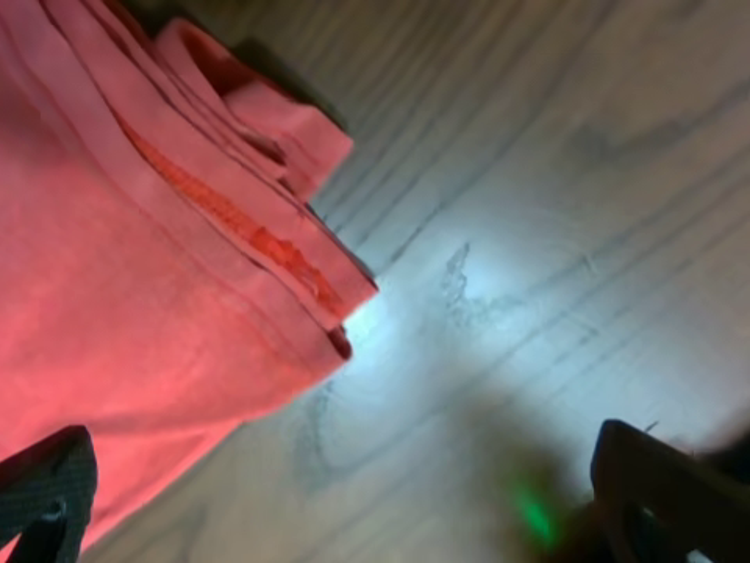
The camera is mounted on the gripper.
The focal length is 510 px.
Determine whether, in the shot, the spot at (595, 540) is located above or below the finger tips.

below

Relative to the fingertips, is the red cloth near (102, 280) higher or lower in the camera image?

higher

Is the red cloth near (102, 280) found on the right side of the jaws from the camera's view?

no

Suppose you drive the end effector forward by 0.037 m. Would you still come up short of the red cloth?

yes

